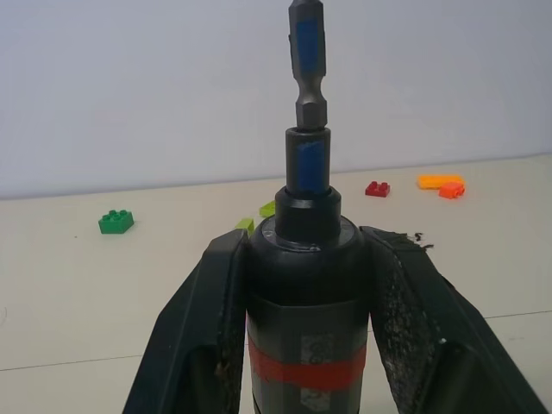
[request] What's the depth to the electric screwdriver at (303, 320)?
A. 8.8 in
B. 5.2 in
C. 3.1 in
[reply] C
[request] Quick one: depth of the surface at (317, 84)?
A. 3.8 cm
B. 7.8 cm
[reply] B
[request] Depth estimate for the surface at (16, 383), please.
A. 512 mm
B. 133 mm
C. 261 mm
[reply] C
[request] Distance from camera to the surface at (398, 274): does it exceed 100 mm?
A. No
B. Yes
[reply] A
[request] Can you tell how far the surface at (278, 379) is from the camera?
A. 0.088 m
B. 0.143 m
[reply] A
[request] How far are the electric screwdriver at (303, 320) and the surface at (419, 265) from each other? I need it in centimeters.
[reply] 2.9 cm
